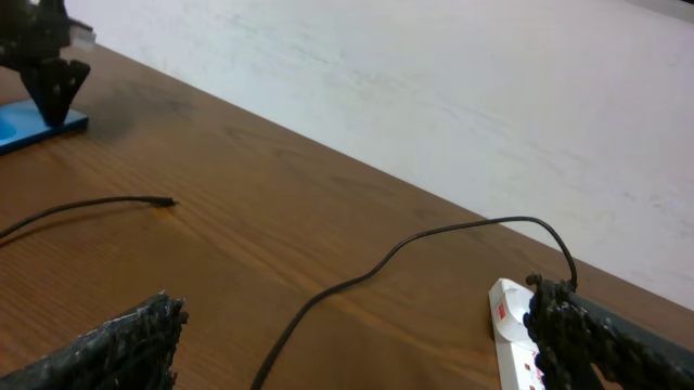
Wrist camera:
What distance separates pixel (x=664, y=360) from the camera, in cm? ~5.8 centimeters.
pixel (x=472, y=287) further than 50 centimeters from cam No.
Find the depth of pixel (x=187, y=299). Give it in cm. ~28.4 centimeters.
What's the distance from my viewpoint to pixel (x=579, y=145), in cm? ~52.6 centimeters.
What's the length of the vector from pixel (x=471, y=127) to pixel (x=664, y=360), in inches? ~21.2 inches.
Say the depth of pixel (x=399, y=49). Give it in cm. ~54.2 centimeters.
